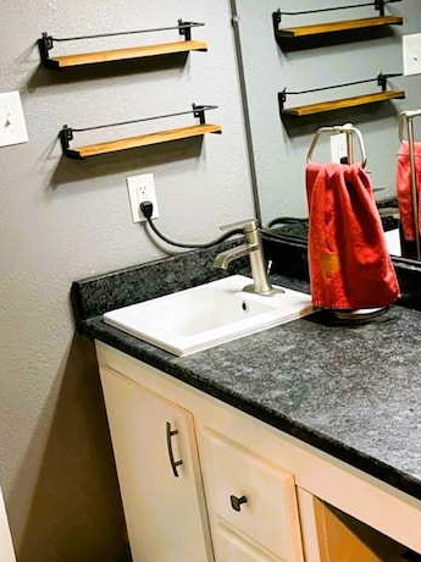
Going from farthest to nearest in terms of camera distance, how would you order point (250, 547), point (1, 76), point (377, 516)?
point (1, 76) > point (250, 547) > point (377, 516)

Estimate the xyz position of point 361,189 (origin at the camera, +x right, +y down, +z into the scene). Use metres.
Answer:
(0.32, -0.19, 1.79)

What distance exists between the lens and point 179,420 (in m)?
1.82

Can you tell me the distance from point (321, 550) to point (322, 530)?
4cm

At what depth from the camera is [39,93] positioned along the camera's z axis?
2018 mm

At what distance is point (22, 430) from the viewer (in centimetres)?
213

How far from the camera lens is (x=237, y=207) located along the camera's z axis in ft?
7.64

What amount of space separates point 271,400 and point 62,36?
40.7 inches

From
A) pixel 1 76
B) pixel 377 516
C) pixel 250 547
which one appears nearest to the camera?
pixel 377 516

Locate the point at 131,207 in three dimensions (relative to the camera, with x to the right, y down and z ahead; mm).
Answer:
(-199, -186, 2182)

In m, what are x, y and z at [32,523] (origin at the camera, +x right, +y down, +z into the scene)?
(-0.45, 0.61, 2.18)

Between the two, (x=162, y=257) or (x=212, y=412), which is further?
(x=162, y=257)

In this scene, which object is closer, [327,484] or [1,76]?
[327,484]

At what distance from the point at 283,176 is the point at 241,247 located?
1.03 ft

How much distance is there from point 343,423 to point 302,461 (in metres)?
0.13

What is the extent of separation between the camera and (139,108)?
2.14m

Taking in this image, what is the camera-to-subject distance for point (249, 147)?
230 centimetres

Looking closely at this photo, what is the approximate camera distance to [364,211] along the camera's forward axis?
70.7 inches

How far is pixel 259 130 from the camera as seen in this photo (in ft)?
7.44

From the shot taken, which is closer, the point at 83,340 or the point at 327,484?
the point at 327,484

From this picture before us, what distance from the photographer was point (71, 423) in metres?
2.20

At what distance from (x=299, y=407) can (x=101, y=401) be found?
89 centimetres

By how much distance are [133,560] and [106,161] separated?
1.06 meters
